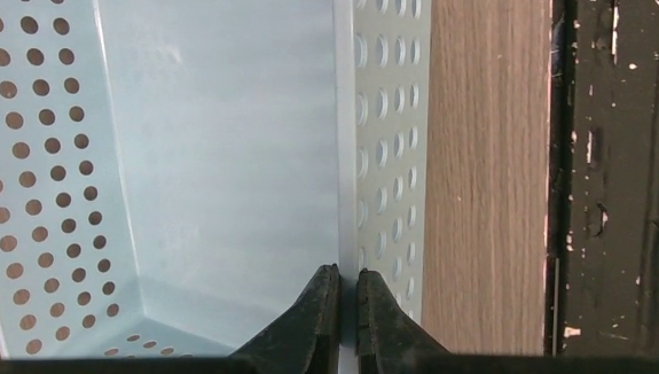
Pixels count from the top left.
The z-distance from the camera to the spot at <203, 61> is 24.3cm.
